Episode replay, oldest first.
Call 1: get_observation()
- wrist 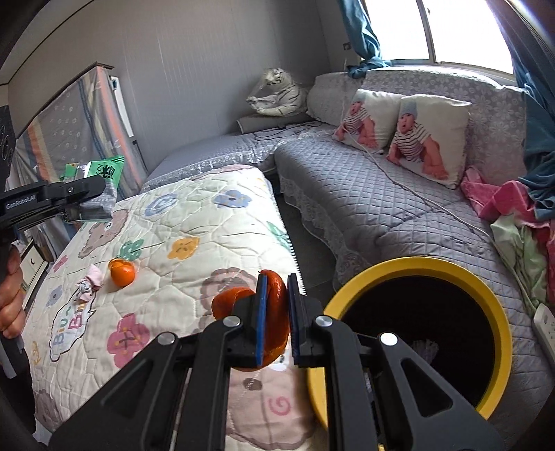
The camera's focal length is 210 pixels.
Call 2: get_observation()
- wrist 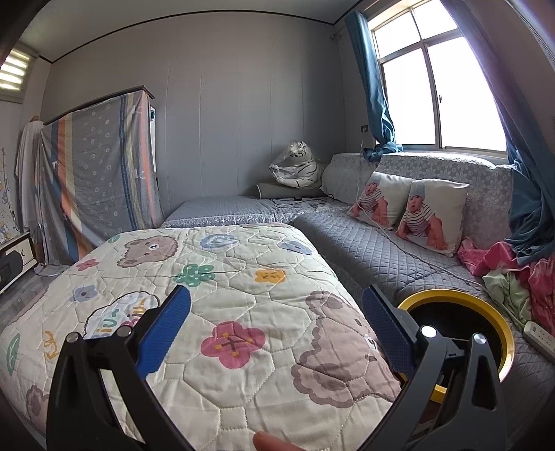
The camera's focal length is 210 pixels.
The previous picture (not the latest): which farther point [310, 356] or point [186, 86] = point [186, 86]
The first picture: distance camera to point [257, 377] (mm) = 165
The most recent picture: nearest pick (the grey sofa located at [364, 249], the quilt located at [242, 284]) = quilt
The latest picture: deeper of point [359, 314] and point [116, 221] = point [116, 221]
